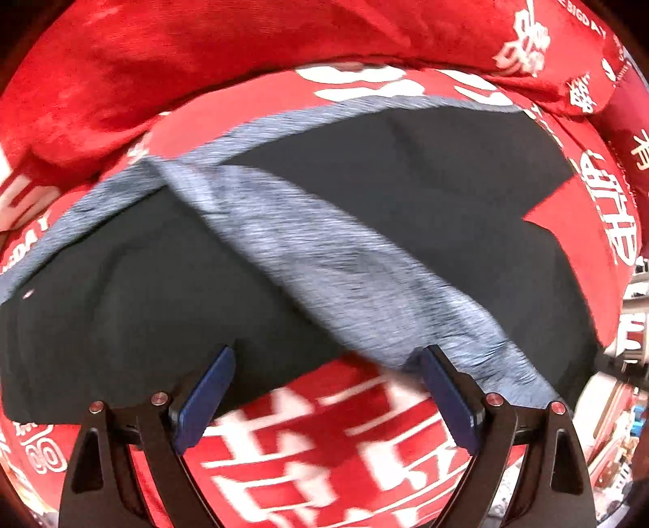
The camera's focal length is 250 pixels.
Input: Nearer to camera: the point at (x=370, y=207), or the point at (x=415, y=101)?
Output: the point at (x=370, y=207)
Input: Which is at a greater distance from the camera, the point at (x=224, y=94) or the point at (x=120, y=247)?
Output: the point at (x=224, y=94)
Input: How long would a straight line from the point at (x=148, y=226) to the point at (x=120, y=247) be? No need to be exact.
Output: roughly 36 millimeters
Input: Checking: how far is the point at (x=148, y=226) from my camera right now? No need to be exact.
Output: roughly 162 millimeters
